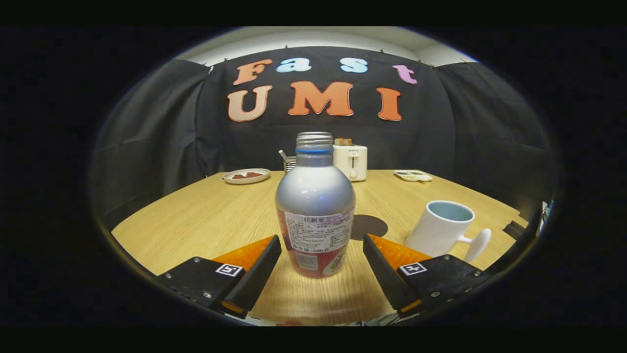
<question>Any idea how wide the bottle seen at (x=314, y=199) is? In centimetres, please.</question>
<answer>5.9 centimetres.</answer>
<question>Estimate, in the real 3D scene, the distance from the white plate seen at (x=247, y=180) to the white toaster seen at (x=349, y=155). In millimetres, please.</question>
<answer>355 millimetres.</answer>
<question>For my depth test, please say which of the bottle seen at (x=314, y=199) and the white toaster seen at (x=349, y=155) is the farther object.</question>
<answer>The white toaster.</answer>
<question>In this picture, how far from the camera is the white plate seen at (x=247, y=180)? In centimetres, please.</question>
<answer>50.3 centimetres.</answer>
